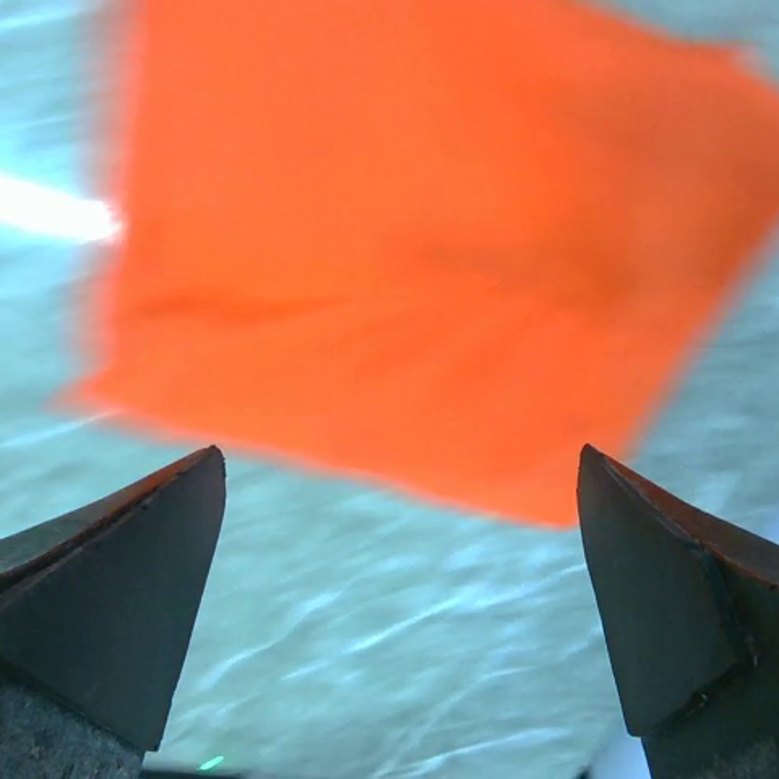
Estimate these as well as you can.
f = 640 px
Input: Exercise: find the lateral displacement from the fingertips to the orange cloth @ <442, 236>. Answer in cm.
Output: In the left-right direction, the orange cloth @ <442, 236> is displaced from the claw by 1.3 cm right.
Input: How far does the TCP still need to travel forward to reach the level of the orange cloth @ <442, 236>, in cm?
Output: Projected onto the approach axis, the distance from the fingertips to the orange cloth @ <442, 236> comes to 12.9 cm.
